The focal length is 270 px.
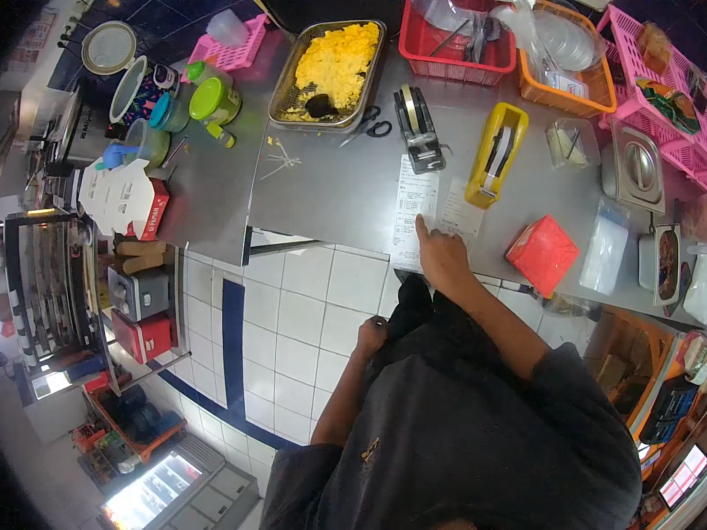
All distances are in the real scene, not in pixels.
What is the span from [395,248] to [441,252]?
0.390 feet

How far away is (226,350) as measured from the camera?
1800mm

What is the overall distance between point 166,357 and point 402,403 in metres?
2.73

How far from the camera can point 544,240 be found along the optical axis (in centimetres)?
35.0

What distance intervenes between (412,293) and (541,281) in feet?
2.30

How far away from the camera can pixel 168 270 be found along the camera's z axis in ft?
5.61

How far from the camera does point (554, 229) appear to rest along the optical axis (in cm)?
34.4

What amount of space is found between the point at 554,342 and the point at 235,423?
2472 millimetres

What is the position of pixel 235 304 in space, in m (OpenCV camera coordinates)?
(-0.793, 0.266, 1.699)

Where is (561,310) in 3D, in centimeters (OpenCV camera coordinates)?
(81.6, 18.2, 83.5)

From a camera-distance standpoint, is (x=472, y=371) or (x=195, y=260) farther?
(x=195, y=260)

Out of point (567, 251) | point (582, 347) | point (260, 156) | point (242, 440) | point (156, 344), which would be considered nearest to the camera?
point (567, 251)

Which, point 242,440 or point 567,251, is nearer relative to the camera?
point 567,251

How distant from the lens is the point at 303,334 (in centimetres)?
157.5

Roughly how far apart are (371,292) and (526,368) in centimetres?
113.2

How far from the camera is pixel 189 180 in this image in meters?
0.67

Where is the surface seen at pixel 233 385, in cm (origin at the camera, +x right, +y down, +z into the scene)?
(-96.3, 94.1, 185.1)

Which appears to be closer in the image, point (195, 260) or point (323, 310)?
point (323, 310)

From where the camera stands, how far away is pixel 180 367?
200.6 cm

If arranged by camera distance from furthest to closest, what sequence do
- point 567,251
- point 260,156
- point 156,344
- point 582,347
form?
point 156,344
point 582,347
point 260,156
point 567,251

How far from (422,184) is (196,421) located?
2958 mm

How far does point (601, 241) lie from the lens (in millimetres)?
388

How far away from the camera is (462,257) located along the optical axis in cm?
42.0
